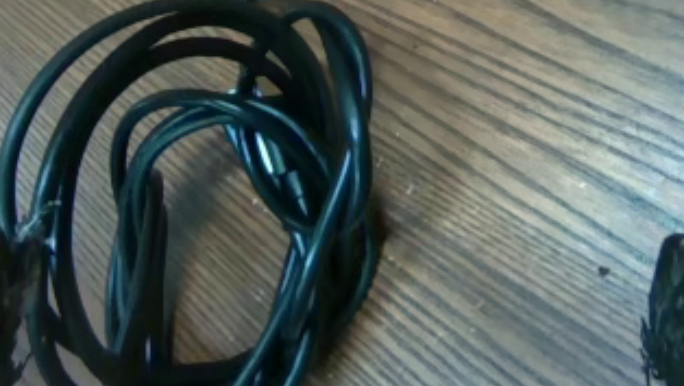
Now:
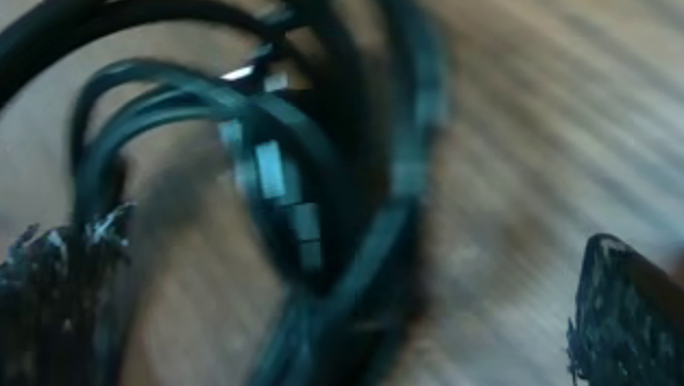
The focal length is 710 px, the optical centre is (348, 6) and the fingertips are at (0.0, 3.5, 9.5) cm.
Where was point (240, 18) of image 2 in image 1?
[227, 52]
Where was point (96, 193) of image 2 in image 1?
[134, 204]
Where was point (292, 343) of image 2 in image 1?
[300, 258]
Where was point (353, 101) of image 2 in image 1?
[314, 97]
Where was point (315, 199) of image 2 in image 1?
[297, 167]
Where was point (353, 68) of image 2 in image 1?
[311, 74]
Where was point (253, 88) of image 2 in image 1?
[244, 97]
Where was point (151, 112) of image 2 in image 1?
[173, 129]
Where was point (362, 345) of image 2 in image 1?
[347, 249]
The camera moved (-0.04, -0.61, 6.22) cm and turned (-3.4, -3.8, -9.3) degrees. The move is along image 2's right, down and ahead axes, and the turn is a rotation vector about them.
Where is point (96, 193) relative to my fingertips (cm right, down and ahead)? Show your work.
In image 1: (134, 204)
Lens distortion: small
Corrected for the turn = (134, 204) rotated by (3.4, 3.8, 9.3) degrees = (162, 124)
Disparity in y = 124 - 193 = -69 px
Pixels from centre = 124 - 6 = 118 px
Depth = (focal length * move down - pixels from centre * move ahead) / disparity = (710 * (-0.61) - 118 * 6.22) / (-69) = (-433.1 - 733.96) / (-69) = -1167.06 / (-69) = 16.9 cm
Right of the camera = (x - centre x) * depth / focal length = (96 - 348) * 16.9 / 710 = -6.0 cm
Down from the camera = (y - centre y) * depth / focal length = (193 - 6) * 16.9 / 710 = 4.5 cm
Offset = (right, down, depth) - fingertips = (-6.0, 4.5, 16.9) - (0.0, 3.5, 9.5) = (-6.0, 1.0, 7.4) cm
Between the fingers? no
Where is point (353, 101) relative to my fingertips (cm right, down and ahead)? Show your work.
In image 1: (314, 97)
Lens distortion: small
Corrected for the turn = (314, 97) rotated by (3.4, 3.8, 9.3) degrees = (350, 52)
Disparity in y = 52 - 101 = -49 px
Pixels from centre = 52 - 6 = 46 px
Depth = (focal length * move down - pixels from centre * move ahead) / disparity = (710 * (-0.61) - 46 * 6.22) / (-49) = (-433.1 - 286.12) / (-49) = -719.22 / (-49) = 14.7 cm
Right of the camera = (x - centre x) * depth / focal length = (353 - 348) * 14.7 / 710 = 0.1 cm
Down from the camera = (y - centre y) * depth / focal length = (101 - 6) * 14.7 / 710 = 2.0 cm
Offset = (right, down, depth) - fingertips = (0.1, 2.0, 14.7) - (0.0, 3.5, 9.5) = (0.1, -1.5, 5.2) cm
Between the fingers? no
